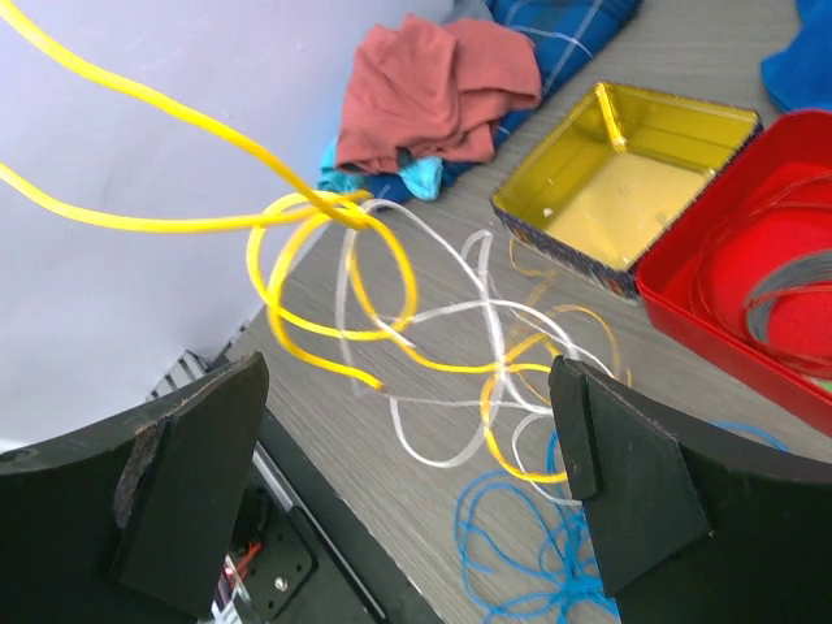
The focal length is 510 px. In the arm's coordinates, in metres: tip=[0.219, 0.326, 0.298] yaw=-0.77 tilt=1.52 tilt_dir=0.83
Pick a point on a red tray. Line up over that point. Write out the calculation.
Red tray: pixel (789, 155)
Spot straight below the gripper: (622, 551)
Error right in the picture ≈ 0.198 m
Error up in the picture ≈ 0.266 m
Picture right, in the arm's axes = (cos(yaw), sin(yaw)) = (cos(-0.77), sin(-0.77)) = (0.718, -0.696)
Picture up, in the arm's axes = (-sin(yaw), cos(yaw)) = (0.696, 0.718)
Move = error right × picture right + error up × picture up = 0.198 × (0.718, -0.696) + 0.266 × (0.696, 0.718) = (0.327, 0.053) m
Goal = tip + move = (0.219, 0.326) + (0.327, 0.053) = (0.546, 0.379) m
Length of the move = √(0.327² + 0.053²) = 0.331 m
Lined up before moving (within 0.02 m)? 0.331 ≥ 0.02, so no
